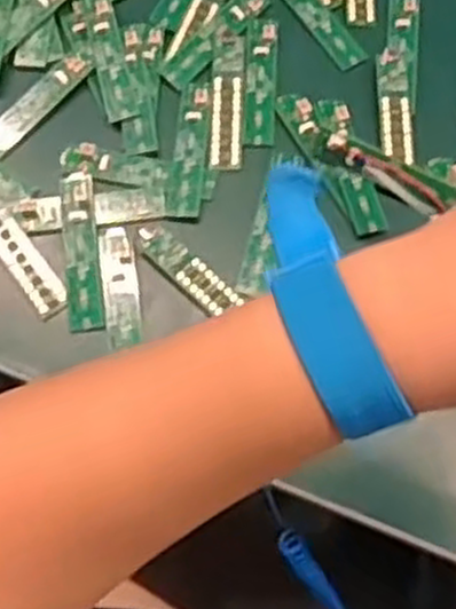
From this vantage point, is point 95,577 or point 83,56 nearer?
point 95,577

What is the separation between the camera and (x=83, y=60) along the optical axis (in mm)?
510

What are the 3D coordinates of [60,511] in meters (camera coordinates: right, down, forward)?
(-0.046, 0.056, 0.263)

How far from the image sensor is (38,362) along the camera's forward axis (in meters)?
0.46

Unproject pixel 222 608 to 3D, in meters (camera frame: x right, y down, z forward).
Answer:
(-0.003, 0.207, 0.657)

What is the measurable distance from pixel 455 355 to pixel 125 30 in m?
0.35

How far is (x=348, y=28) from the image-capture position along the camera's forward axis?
52.4cm

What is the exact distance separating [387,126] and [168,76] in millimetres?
127

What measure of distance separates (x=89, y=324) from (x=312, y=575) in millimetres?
167

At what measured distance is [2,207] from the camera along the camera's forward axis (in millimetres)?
485

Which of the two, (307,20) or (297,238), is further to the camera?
(307,20)

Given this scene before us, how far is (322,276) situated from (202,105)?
278 mm

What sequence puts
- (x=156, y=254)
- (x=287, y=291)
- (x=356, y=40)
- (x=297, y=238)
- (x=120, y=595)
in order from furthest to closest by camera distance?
(x=120, y=595), (x=356, y=40), (x=156, y=254), (x=297, y=238), (x=287, y=291)

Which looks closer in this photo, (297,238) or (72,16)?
(297,238)

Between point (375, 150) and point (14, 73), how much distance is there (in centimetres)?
20.9

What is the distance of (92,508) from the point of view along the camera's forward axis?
10.34 inches

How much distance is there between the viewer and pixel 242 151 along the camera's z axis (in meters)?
0.49

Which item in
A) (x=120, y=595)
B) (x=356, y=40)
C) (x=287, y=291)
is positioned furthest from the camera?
(x=120, y=595)

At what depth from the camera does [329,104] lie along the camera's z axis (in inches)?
19.67

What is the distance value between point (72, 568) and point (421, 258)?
0.428 feet

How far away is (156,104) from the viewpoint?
1.652 feet

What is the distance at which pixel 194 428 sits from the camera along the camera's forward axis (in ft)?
0.83

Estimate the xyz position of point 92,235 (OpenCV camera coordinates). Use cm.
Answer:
(-7.0, -3.6, 47.8)
